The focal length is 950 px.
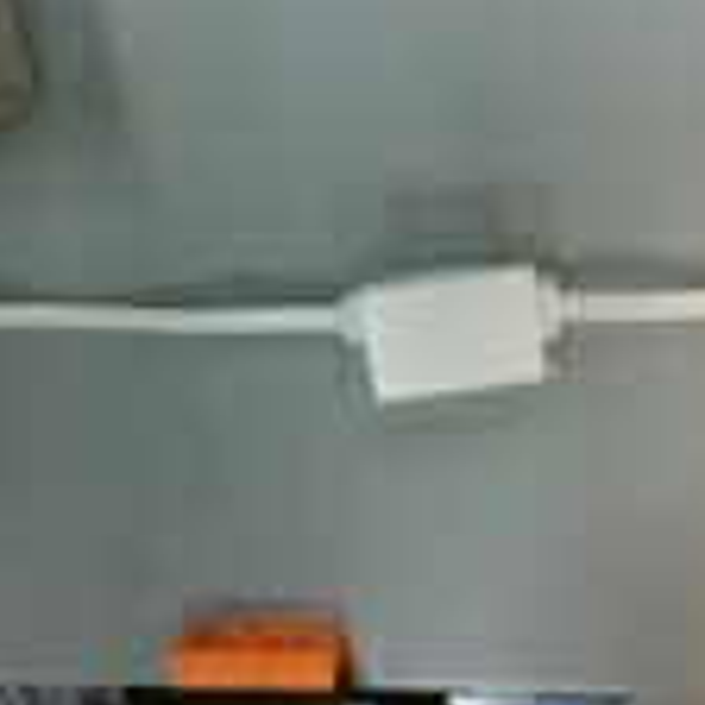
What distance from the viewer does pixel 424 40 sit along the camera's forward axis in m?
0.238

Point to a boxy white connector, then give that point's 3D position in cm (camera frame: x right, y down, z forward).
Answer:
(450, 330), at (2.4, -0.5, 23.7)

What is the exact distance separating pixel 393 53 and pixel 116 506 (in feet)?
0.556

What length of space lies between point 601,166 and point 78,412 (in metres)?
0.174

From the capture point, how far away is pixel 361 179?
254 mm

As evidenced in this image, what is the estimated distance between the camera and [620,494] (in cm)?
27.2

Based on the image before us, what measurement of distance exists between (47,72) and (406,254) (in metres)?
0.106

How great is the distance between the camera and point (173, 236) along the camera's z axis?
0.272 metres

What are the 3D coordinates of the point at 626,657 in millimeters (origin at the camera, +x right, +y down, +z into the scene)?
(86, 96, 294)

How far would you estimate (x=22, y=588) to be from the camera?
1.106 feet

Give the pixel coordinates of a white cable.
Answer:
(154, 317)

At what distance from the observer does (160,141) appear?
26.3 centimetres

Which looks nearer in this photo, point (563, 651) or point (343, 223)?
point (343, 223)

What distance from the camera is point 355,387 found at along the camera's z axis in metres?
0.279

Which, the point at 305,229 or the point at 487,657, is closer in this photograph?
the point at 305,229

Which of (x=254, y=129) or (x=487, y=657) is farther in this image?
(x=487, y=657)

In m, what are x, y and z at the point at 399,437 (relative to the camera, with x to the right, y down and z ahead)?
(0.014, 0.025, 0.282)

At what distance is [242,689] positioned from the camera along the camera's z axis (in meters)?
0.319

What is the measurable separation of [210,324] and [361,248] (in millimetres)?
48
